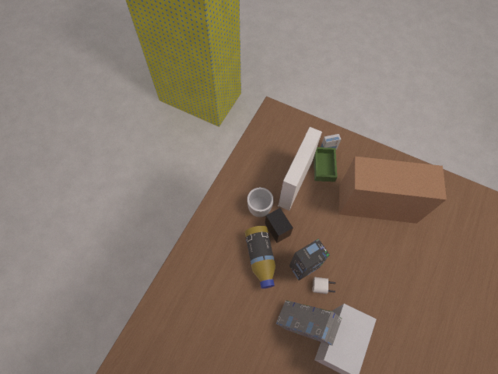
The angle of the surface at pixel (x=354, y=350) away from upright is 90 deg.
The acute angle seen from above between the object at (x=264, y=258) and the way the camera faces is 12 deg.
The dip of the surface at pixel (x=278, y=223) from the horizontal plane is 0 deg.
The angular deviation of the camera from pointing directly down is 25 deg.
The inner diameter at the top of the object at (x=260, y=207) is 5.3 centimetres.
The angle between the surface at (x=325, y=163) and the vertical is 90 deg.
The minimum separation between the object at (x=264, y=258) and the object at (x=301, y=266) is 3.4 centimetres.
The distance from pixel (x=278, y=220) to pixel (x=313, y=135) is 20.9 centimetres.
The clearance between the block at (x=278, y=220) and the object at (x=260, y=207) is 1.4 centimetres.
